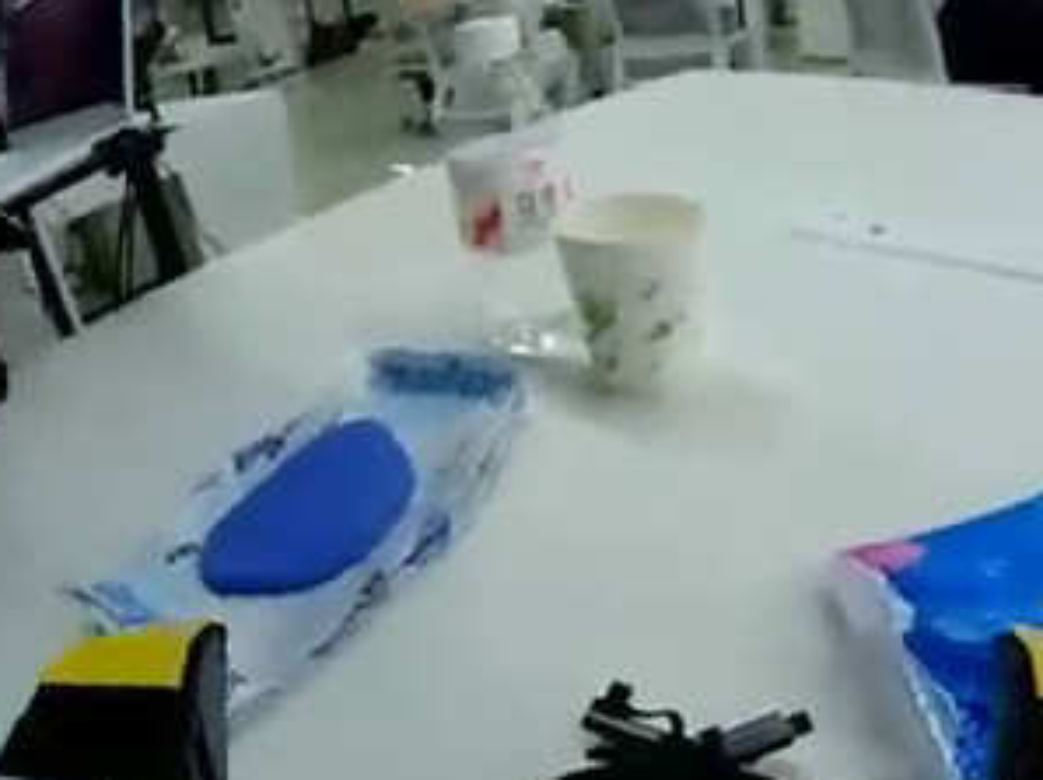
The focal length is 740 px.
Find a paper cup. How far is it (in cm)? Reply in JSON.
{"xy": [624, 246], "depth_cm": 31.1}
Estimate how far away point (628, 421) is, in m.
0.333
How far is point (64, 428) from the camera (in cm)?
37.9
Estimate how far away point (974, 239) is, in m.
0.465
